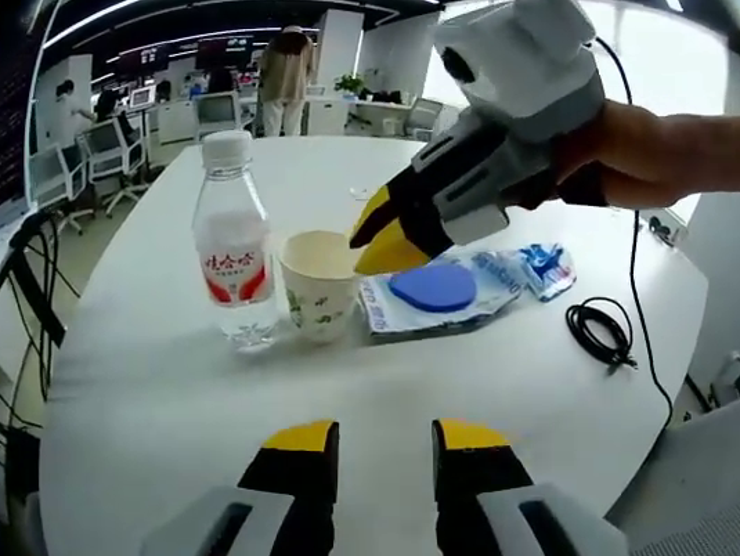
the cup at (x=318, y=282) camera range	204 millimetres
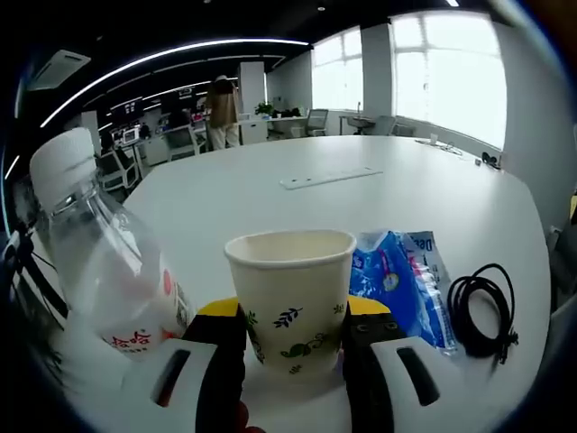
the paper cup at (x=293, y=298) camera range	63 millimetres
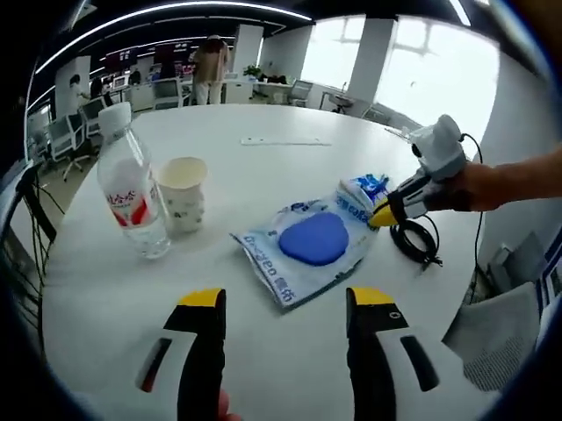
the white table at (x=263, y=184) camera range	329 millimetres
